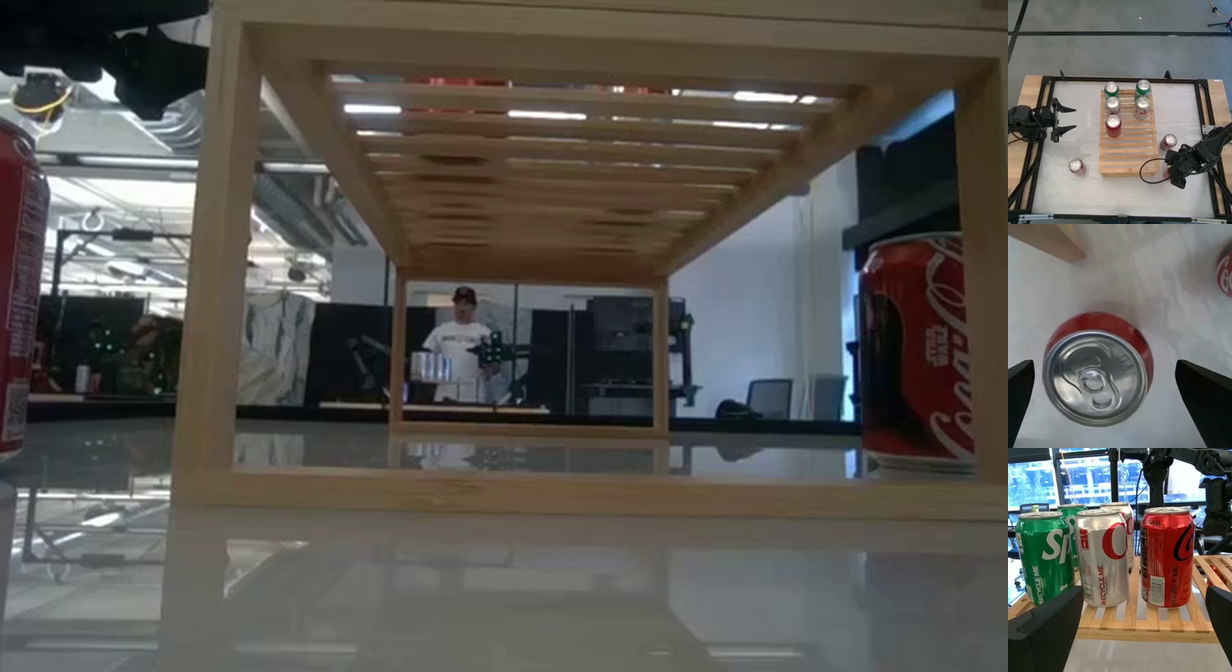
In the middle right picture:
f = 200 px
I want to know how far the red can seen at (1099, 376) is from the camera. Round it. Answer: Looks like 0.09 m.
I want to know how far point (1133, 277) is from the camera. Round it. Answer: Looks like 0.21 m.
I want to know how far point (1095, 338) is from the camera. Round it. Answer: Looks like 0.09 m.
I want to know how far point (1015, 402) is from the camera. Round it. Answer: Looks like 0.08 m.
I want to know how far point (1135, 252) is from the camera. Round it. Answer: Looks like 0.20 m.
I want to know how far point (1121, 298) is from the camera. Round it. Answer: Looks like 0.21 m.
